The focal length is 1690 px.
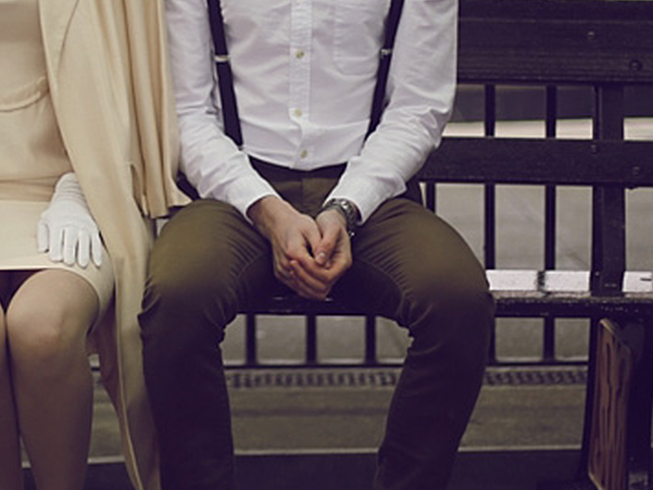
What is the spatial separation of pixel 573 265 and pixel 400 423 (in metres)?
3.30

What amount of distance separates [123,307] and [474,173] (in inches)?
37.3

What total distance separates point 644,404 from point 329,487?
0.73 meters

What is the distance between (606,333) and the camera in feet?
11.5

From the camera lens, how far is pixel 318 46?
321cm

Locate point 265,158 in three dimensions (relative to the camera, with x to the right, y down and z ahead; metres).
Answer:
(-0.12, -0.17, 3.25)

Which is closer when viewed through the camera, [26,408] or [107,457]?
[26,408]

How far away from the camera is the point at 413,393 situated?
2.95 metres

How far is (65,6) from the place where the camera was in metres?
3.07

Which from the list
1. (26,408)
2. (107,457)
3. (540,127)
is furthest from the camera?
(540,127)

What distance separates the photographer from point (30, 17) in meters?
3.10

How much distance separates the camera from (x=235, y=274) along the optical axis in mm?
2995

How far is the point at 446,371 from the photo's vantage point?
9.62 feet

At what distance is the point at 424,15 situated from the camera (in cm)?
322

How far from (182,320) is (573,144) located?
1077 mm

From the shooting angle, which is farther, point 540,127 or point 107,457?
point 540,127

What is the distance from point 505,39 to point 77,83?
0.98 meters

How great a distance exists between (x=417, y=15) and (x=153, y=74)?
20.3 inches

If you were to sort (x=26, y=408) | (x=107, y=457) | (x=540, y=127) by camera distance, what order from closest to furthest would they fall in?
(x=26, y=408) < (x=107, y=457) < (x=540, y=127)

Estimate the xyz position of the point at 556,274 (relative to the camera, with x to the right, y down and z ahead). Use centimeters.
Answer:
(46, 6, 344)

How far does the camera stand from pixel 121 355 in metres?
3.04

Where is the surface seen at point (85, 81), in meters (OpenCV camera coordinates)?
(-0.44, -0.30, 3.08)
